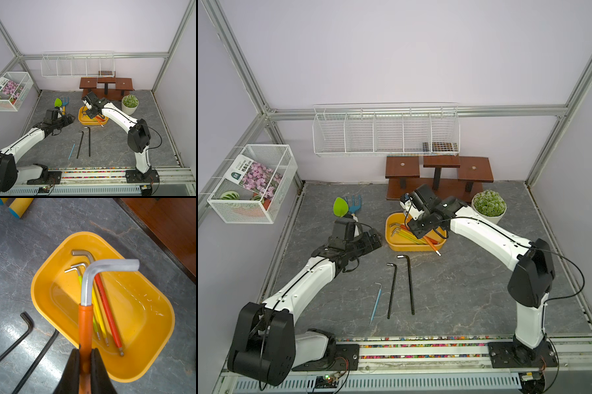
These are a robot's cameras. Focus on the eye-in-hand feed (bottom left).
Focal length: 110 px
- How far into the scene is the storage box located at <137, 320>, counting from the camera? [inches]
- 10.6 inches
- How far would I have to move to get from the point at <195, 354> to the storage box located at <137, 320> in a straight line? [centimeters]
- 16.3 centimeters
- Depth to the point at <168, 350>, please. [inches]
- 11.2 inches
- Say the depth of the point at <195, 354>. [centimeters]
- 29.9 centimeters
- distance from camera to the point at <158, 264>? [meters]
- 0.288 meters
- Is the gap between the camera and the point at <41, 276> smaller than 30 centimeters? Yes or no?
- Yes
